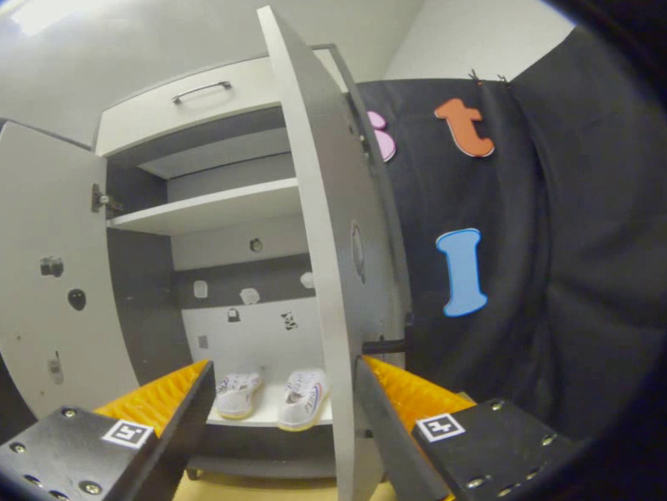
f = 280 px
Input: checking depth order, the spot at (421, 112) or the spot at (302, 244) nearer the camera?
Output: The spot at (302, 244)
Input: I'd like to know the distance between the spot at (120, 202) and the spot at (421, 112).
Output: 39 in
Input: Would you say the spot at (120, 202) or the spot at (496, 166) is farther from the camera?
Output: The spot at (496, 166)
